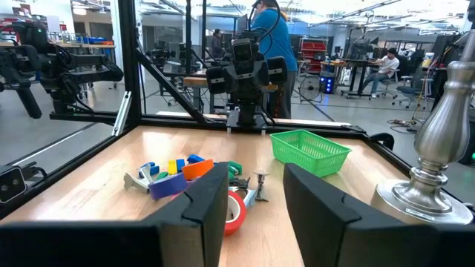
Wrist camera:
[request] gripper to the red tape roll seen at 236,206: go left or go right?
[reply] left
[request] lateral offset of the purple roll seen at 168,185 from the gripper fingers, in cm?
[reply] 11.8 left
[request] Along the gripper's pointing direction, how far is the fingertip plane from the purple roll seen at 168,185, in cm? Just the number.
[reply] 23.1
[request] 8 centimetres forward along the gripper axis — would that still leave it short of the red tape roll seen at 236,206? True or false?
[reply] True
[request] Up or down, going by the wrist camera, to point the end effector at the red tape roll seen at 236,206?
[reply] down
